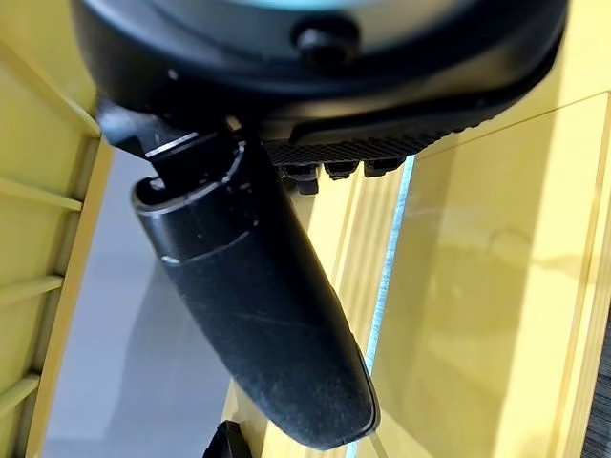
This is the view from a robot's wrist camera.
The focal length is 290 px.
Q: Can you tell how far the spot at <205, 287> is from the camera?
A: 0.063 m
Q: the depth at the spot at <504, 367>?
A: 0.465 m
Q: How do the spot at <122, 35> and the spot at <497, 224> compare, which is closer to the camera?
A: The spot at <122, 35>
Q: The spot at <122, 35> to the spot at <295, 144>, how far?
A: 0.037 m
